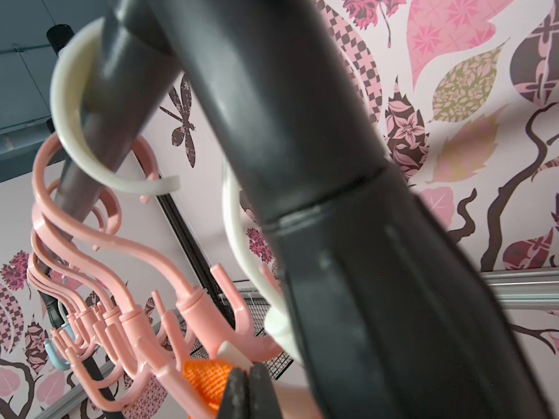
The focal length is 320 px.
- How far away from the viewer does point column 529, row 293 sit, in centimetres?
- About 38.4cm
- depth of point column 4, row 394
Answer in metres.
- About 0.640m
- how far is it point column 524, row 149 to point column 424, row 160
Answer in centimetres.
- About 9.7cm
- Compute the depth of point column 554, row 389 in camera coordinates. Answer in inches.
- About 17.4in
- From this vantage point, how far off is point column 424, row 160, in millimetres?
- About 419mm
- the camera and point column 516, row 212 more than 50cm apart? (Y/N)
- N
